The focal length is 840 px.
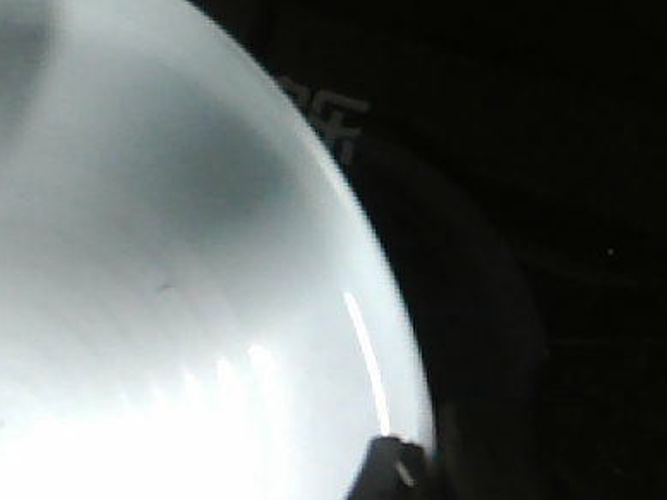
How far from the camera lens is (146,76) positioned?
13.4 centimetres

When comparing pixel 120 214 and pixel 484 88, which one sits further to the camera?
pixel 484 88

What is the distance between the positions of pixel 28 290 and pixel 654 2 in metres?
0.13

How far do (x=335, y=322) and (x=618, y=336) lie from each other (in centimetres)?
7.1

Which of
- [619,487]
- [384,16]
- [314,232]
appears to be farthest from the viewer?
[384,16]

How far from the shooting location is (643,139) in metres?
0.17

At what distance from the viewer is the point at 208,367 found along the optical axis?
0.14 meters

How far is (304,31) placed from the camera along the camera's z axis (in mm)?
193

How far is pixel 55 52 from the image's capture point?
138 millimetres

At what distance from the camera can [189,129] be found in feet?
0.44

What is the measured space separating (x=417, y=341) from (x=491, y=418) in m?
0.02

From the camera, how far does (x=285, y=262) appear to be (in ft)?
0.43

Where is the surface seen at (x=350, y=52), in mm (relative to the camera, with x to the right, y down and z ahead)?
(4, -44, 189)

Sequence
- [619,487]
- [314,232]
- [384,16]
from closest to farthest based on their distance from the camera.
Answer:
[314,232] → [619,487] → [384,16]

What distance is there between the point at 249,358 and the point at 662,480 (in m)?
0.09

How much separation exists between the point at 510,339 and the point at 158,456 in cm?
7.5

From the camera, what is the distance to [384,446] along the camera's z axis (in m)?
0.11

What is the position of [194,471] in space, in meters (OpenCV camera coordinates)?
(-0.022, 0.036, 0.139)

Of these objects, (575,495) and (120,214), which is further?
(575,495)

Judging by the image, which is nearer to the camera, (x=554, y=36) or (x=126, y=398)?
(x=126, y=398)

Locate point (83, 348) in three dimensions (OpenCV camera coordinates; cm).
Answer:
(-4.0, 1.6, 14.2)

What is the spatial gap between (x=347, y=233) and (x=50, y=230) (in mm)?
55

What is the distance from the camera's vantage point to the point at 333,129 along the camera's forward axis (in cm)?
19.0
